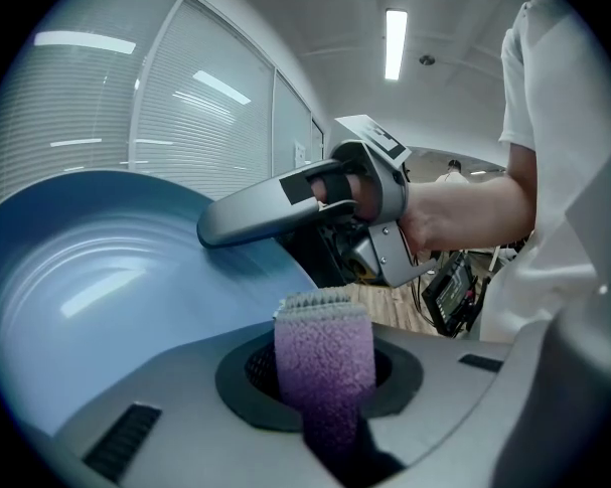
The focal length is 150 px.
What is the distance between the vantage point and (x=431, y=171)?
8.690 ft

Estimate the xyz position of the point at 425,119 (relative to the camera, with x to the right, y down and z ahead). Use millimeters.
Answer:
(2433, -2594, 2038)

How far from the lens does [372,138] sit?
113 mm

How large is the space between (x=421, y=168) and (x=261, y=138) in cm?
353.8

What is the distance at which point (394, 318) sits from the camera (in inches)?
47.94

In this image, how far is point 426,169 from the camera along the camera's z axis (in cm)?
268.4

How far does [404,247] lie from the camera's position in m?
0.115

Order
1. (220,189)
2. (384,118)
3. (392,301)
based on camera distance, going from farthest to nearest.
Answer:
(384,118) → (392,301) → (220,189)

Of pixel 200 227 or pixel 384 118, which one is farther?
pixel 384 118

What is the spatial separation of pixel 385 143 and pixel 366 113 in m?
3.712

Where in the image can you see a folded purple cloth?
[324,343]

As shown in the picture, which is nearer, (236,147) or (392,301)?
(236,147)

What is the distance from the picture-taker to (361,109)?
7.986 ft

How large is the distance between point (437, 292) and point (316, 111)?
9.965 ft

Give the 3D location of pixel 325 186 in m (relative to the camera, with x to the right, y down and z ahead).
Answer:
(0.015, -0.045, 0.113)

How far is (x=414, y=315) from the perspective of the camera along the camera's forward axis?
1.204 m

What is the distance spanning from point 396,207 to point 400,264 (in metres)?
0.047

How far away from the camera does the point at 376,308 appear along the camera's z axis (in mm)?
1369
